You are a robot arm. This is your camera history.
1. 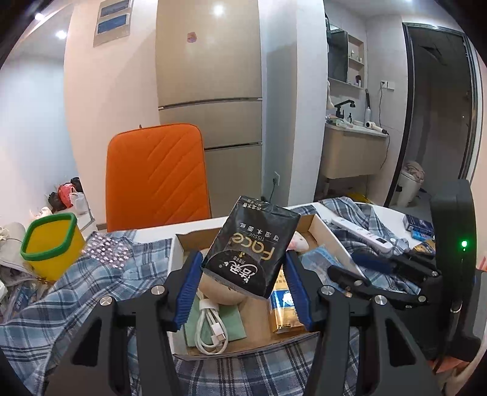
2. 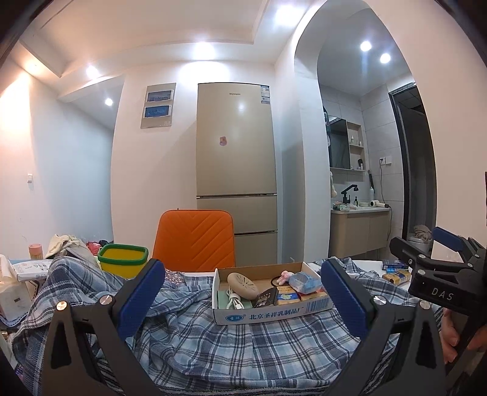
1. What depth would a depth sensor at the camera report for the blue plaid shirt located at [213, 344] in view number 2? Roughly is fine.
Approx. 0.23 m
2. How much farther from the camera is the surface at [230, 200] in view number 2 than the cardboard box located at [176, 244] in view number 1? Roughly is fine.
0.91 m
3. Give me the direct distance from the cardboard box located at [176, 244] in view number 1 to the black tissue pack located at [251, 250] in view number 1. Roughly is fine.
Approx. 0.18 m
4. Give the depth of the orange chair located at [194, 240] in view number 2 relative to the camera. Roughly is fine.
Approx. 0.74 m
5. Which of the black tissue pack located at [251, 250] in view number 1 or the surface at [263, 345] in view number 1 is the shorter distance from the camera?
The black tissue pack located at [251, 250] in view number 1
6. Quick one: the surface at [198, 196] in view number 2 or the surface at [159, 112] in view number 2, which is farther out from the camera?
The surface at [159, 112] in view number 2
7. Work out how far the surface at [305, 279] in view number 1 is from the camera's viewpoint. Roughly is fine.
Approx. 0.09 m
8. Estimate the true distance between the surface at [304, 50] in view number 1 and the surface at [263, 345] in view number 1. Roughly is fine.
Approx. 1.30 m
